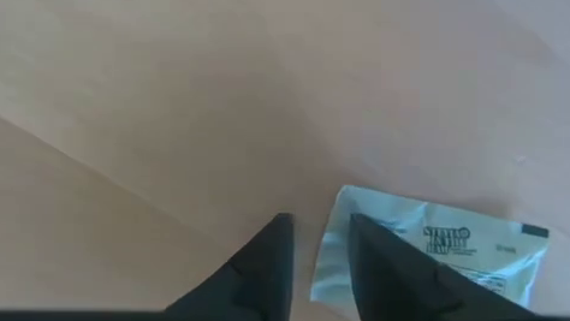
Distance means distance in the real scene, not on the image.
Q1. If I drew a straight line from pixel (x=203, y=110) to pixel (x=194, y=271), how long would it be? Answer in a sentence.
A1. Pixel (x=203, y=110) and pixel (x=194, y=271) are 1.6 inches apart.

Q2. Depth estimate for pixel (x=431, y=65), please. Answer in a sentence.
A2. As far as I can tell, pixel (x=431, y=65) is 3.7 inches from the camera.

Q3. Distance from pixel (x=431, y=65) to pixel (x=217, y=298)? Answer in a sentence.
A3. The estimated distance from pixel (x=431, y=65) to pixel (x=217, y=298) is 2.9 inches.

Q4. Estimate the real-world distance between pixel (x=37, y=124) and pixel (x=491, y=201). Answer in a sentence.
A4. distance from pixel (x=37, y=124) to pixel (x=491, y=201) is roughly 4.5 inches

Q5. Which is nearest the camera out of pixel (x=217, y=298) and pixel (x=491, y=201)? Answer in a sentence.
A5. From the camera's viewpoint, the closer of pixel (x=217, y=298) and pixel (x=491, y=201) is pixel (x=217, y=298).

